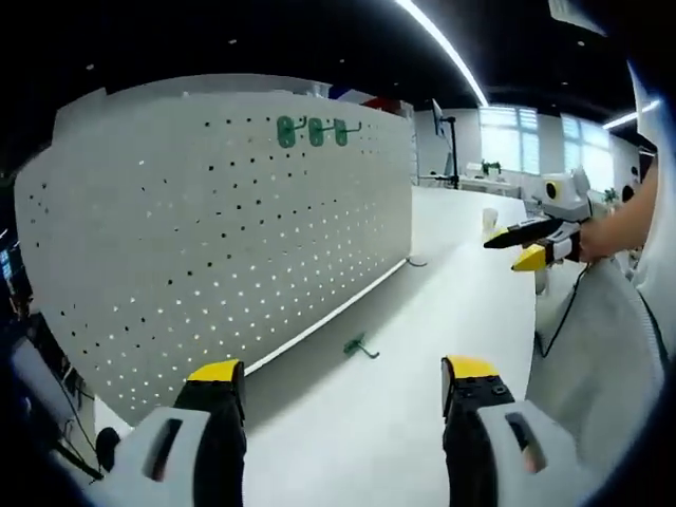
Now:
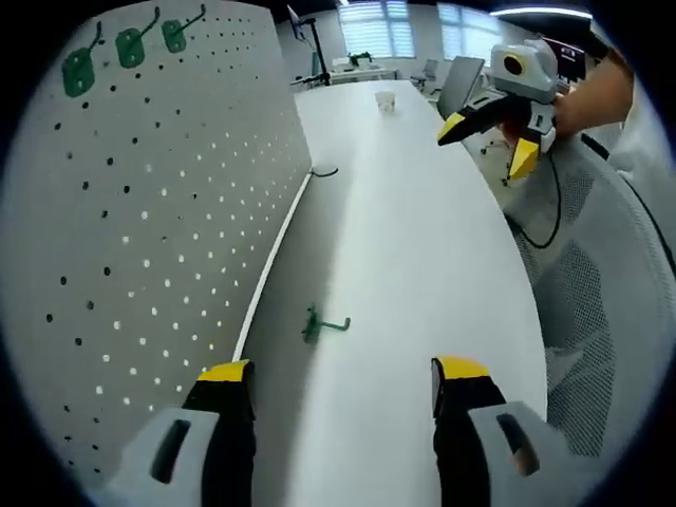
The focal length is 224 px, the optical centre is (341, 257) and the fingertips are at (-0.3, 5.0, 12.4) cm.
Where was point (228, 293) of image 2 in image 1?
[303, 309]
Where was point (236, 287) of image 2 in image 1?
[309, 309]
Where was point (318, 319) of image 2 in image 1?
[360, 343]
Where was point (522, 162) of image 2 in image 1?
[525, 258]
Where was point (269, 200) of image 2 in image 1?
[368, 263]
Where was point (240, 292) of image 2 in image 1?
[311, 312]
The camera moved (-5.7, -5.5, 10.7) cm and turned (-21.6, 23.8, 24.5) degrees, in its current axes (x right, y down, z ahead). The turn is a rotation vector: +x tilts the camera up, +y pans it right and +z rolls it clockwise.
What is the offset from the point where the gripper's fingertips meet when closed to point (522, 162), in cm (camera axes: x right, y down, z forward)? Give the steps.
In image 1: (525, 258)
Lens distortion: large, but it mostly cancels out here
Corrected for the turn = (525, 258) rotated by (21.6, -23.8, -24.5) degrees = (387, 126)
Shift in x = 387 - 522 = -135 px
Pixels from centre = 387 - 341 = 46 px
Depth = (focal length * move right - pixels from centre * move ahead) / shift = (224 * (-5.7) - 46 * 10.7) / (-135) = (-1276.8 - 492.2) / (-135) = -1769 / (-135) = 13.1 cm
Right of the camera ≈ 15.5 cm
Down from the camera ≈ -8.2 cm
Offset = (right, down, depth) - fingertips = (15.5, -8.2, 13.1) - (-0.3, 5.0, 12.4) = (15.8, -13.2, 0.7) cm
If I closed now, would that point be between the fingertips? no
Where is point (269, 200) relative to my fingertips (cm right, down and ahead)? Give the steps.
In image 1: (368, 263)
Lens distortion: too large to triangulate
Depth by eye ≈ 29.5 cm
Right of the camera ≈ -10.0 cm
Down from the camera ≈ -8.0 cm
Offset = (right, down, depth) - fingertips = (-10.0, -8.0, 29.5) - (-0.3, 5.0, 12.4) = (-9.7, -13.0, 17.1) cm
If I closed now, would that point be between the fingertips? no
